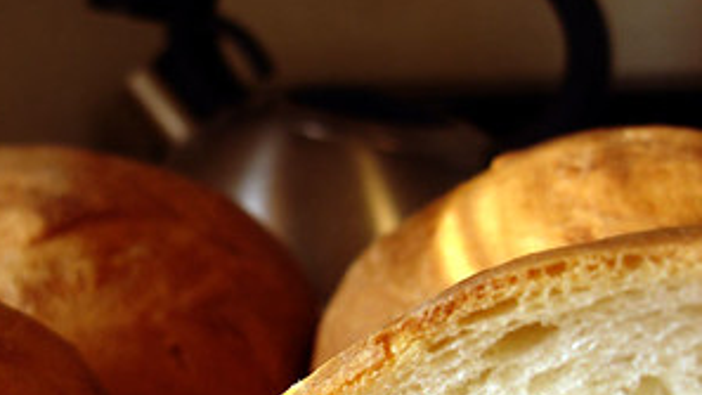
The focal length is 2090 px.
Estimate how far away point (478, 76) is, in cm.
114.0
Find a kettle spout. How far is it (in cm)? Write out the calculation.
Location: (161, 107)
Endpoints: (133, 72), (187, 143)
Apparent size = √((187 - 133)² + (143 - 72)²) = 89 px
Actual size ≈ 4.2 cm
Distance from the camera = focal length · actual size / apparent size = 2090 · 4.2 / 89 = 98.6 cm
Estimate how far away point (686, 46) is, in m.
1.089
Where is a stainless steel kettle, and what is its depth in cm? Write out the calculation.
Location: (308, 136)
Endpoints: (147, 112), (606, 31)
Apparent size = √((606 - 147)² + (112 - 31)²) = 466 px
Actual size ≈ 19.3 cm
Distance from the camera = focal length · actual size / apparent size = 2090 · 19.3 / 466 = 86.6 cm
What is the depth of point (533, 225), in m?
0.642
